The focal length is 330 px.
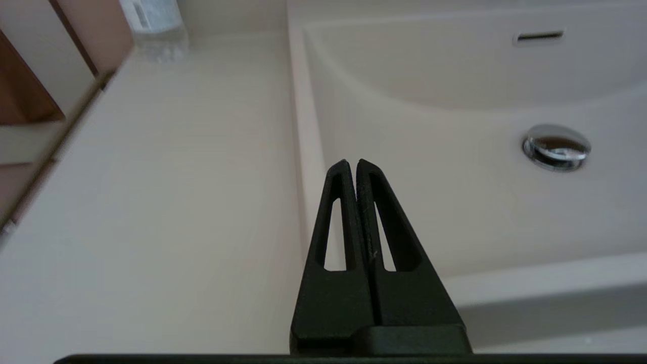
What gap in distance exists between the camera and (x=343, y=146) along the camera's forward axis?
1.175 ft

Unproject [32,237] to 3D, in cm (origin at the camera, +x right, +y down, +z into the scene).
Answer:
(-23.3, 4.1, 26.1)

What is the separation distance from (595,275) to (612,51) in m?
0.40

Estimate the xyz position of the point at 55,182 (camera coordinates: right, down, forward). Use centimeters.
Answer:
(-24.8, -0.3, 30.1)

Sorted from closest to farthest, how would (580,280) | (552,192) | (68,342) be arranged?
(580,280)
(68,342)
(552,192)

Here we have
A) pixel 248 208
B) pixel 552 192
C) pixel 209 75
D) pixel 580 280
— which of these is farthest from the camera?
pixel 209 75

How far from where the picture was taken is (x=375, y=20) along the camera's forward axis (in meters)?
0.38

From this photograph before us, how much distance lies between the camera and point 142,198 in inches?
11.10

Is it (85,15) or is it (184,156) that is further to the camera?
(85,15)

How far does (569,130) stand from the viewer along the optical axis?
0.40 metres

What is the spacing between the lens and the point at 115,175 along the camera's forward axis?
0.30 metres

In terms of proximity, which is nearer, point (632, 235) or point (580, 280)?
point (580, 280)

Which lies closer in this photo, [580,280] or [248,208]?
[580,280]

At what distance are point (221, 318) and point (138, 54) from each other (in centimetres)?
41.7

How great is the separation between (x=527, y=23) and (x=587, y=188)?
0.20 meters

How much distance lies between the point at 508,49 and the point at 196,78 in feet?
1.28

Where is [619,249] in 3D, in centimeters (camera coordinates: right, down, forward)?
(27.4, 5.8, 30.2)

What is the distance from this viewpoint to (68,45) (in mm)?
474

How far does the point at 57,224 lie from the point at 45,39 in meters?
0.36

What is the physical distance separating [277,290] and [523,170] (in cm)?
31.5

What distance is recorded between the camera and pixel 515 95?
0.43m

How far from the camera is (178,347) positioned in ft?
0.66

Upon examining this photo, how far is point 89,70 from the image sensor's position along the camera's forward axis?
50.2cm
